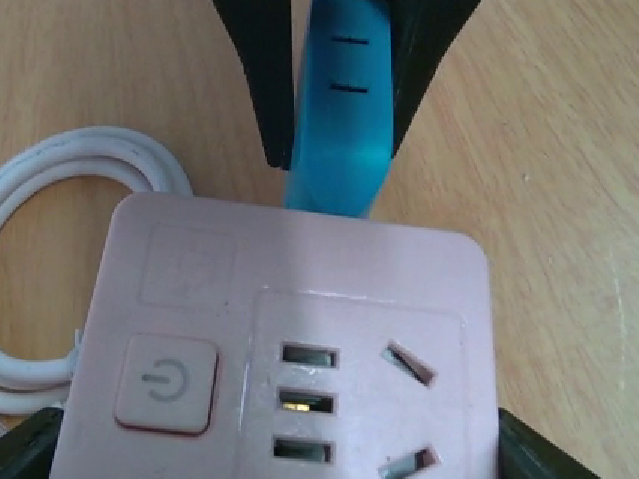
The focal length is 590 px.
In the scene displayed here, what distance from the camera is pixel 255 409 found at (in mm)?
78

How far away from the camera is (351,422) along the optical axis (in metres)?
0.08

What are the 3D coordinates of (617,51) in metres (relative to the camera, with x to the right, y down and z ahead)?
(0.098, -0.062, 0.201)

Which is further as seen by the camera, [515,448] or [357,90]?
[357,90]

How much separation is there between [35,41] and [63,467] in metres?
0.24

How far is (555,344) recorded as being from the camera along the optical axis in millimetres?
165

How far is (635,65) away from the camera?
7.77 inches

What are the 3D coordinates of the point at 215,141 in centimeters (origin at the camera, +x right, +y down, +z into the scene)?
(-3.9, -3.6, 21.5)

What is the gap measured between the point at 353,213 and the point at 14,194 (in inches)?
6.55

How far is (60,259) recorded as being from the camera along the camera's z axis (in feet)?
0.68

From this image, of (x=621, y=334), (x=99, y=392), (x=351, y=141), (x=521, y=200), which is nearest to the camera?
(x=99, y=392)

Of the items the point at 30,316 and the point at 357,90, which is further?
the point at 30,316

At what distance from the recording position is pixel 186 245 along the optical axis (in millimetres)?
87

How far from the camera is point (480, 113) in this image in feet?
0.66

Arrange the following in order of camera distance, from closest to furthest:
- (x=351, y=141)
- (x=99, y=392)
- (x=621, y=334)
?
(x=99, y=392) → (x=351, y=141) → (x=621, y=334)

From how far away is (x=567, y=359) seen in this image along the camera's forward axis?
0.535 ft

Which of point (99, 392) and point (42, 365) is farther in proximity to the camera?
point (42, 365)

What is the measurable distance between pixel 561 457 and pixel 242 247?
5.1 cm

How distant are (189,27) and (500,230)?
152mm

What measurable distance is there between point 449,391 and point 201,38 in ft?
0.66

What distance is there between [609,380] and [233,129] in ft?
0.47

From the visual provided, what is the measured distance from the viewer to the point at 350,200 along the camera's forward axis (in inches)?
4.25

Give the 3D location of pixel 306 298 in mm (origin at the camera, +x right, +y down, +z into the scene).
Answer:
(-2, 8, 85)
